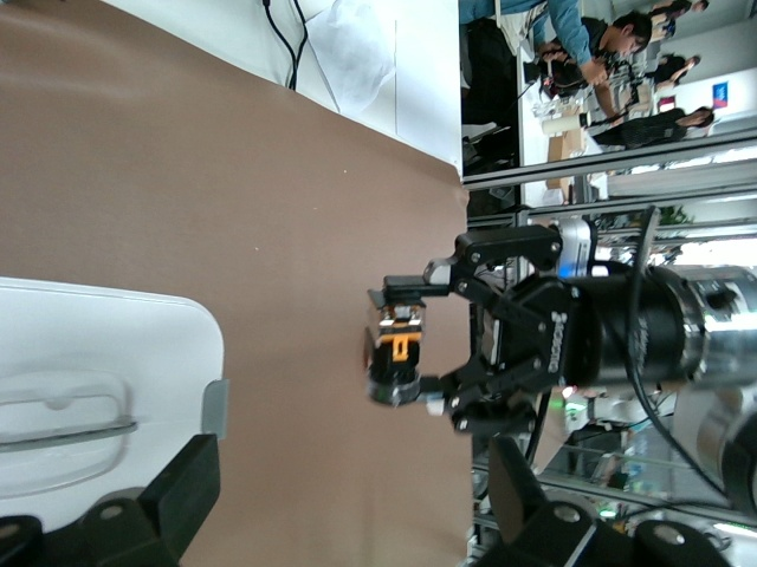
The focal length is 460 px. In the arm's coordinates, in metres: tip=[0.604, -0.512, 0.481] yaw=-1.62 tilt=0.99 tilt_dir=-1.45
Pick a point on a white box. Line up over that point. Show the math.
White box: pixel (95, 354)
Going straight down, the gripper lands at: (11, 390)
Gap right in the image ≈ 0.059 m
Gap up in the image ≈ 0.022 m
Image right, in the arm's axes = (cos(yaw), sin(yaw)) = (cos(-1.62), sin(-1.62)) = (-0.049, -0.999)
Image up, in the arm's axes = (-sin(yaw), cos(yaw)) = (0.999, -0.049)
Move = gap right × image right + gap up × image up = 0.059 × (-0.049, -0.999) + 0.022 × (0.999, -0.049) = (0.019, -0.060) m
Goal = tip + move = (0.604, -0.512) + (0.019, -0.060) = (0.623, -0.572) m
Length of the move = √(0.019² + (-0.060)²) = 0.063 m
Lined up before moving (within 0.02 m)? 0.063 ≥ 0.02, so no
